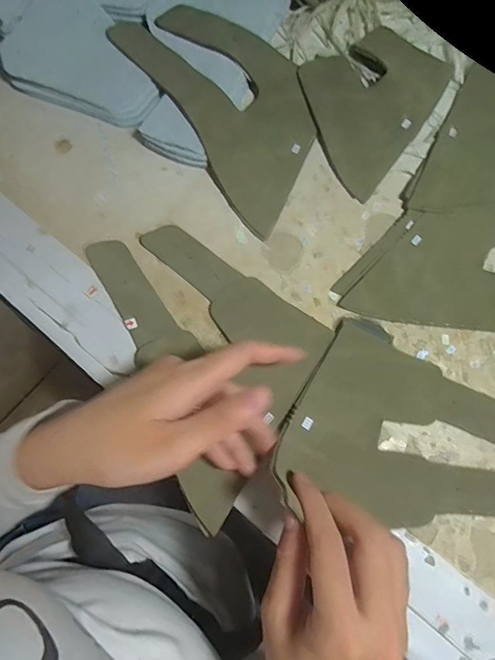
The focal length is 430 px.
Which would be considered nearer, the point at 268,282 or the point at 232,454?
the point at 232,454

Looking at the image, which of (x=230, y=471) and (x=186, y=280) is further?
(x=186, y=280)

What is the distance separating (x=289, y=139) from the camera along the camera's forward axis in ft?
1.157

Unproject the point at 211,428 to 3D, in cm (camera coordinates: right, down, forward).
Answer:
(-1.8, 4.9, 21.9)

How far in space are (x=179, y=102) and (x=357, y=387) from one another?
255mm

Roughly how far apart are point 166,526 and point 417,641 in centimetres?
21.1

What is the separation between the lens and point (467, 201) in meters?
0.339

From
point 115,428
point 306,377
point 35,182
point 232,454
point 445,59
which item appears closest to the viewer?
point 115,428

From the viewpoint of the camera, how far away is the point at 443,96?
36.7cm

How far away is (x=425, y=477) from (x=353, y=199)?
0.212 meters

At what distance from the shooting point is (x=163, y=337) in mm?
309

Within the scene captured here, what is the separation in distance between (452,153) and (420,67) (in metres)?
0.086

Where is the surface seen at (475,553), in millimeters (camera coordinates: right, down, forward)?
(146, 143, 277)

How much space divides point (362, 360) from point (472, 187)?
0.169m

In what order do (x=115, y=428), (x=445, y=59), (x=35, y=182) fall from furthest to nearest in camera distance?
(x=445, y=59) → (x=35, y=182) → (x=115, y=428)

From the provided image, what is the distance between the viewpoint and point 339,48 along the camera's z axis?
1.236 feet

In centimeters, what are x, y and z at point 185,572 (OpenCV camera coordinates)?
(-4.8, 18.9, 33.8)

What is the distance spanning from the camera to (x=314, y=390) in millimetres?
296

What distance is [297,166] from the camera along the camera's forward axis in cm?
34.9

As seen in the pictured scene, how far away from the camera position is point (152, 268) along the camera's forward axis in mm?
323

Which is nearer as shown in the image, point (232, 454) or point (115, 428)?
point (115, 428)

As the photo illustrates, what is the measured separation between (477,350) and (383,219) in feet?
0.397

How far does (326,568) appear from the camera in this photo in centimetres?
21.0
